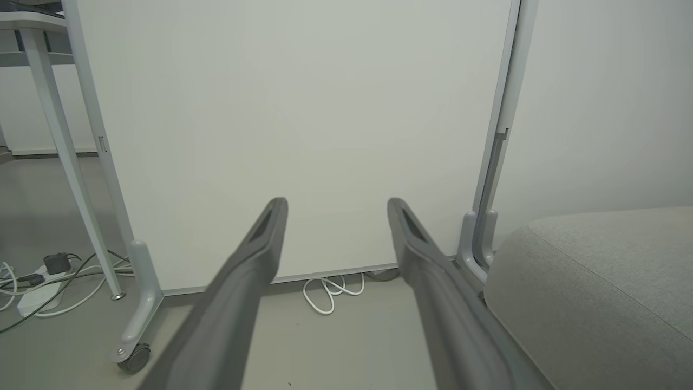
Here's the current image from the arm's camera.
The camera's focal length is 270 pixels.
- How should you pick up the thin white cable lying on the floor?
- Pinch it gently and lift slowly.
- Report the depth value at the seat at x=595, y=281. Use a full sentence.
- By my estimate, the seat at x=595, y=281 is 41.4 cm from the camera.
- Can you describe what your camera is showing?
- Your two grey gripper fingers point toward a large white panel on a wheeled frame, with cables on the grey floor and a light-coloured upholstered piece on the right.
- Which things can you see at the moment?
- I see a white panel on a wheeled frame, white and black cables, a table leg, a light upholstered piece and my gripper fingers.
